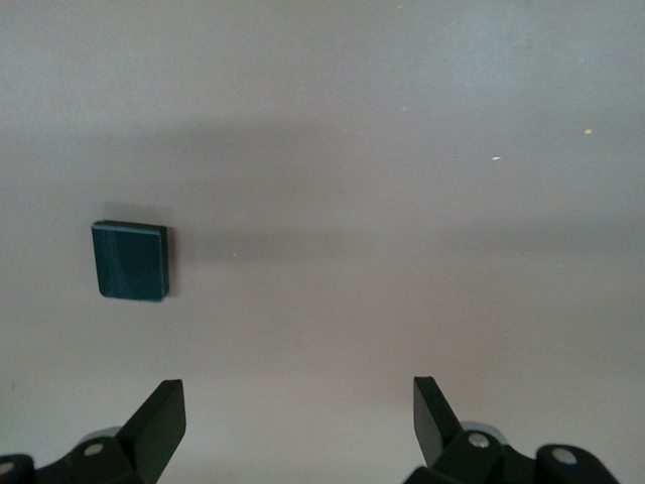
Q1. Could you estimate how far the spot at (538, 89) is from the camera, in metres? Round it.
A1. 0.34 metres

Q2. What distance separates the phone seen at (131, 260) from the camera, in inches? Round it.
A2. 16 inches

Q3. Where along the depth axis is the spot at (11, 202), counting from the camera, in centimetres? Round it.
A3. 40 centimetres

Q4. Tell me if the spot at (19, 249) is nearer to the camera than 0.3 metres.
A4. no

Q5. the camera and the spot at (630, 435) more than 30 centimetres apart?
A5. yes

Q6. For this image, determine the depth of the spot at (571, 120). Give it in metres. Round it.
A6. 0.35 metres

